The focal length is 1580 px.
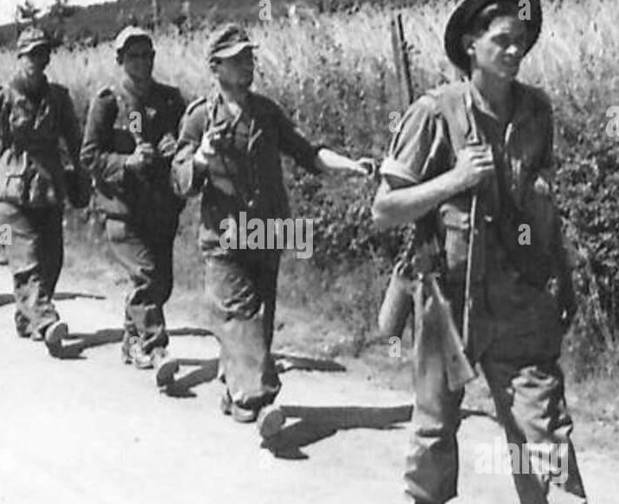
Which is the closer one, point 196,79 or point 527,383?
point 527,383

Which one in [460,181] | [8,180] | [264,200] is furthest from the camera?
[8,180]

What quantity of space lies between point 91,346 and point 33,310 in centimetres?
37

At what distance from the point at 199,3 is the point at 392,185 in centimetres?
233

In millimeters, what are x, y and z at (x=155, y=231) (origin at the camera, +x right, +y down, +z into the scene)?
(-736, -99, 7528)

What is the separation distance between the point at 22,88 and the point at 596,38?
2880mm

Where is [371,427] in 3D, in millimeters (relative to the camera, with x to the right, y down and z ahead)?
(257, 730, 6578)

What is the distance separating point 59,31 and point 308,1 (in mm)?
1230

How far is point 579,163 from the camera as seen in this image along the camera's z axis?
673 centimetres

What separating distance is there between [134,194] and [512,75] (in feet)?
8.67

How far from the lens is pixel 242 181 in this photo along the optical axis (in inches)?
260

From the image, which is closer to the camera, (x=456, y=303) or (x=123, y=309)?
(x=456, y=303)

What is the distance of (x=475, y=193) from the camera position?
5.29 m

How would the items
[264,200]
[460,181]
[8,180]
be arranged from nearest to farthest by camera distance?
[460,181], [264,200], [8,180]

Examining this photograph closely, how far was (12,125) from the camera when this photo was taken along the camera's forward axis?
792 cm

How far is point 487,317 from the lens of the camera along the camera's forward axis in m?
5.33

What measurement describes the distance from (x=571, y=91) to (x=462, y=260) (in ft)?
5.49

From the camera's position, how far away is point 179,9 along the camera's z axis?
7355mm

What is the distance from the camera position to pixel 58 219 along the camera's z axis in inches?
315

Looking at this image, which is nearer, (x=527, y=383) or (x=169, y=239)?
(x=527, y=383)

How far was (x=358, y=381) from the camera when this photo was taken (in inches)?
276

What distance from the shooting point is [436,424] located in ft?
17.9

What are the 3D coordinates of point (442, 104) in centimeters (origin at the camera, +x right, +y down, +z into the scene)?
(44, -50, 532)
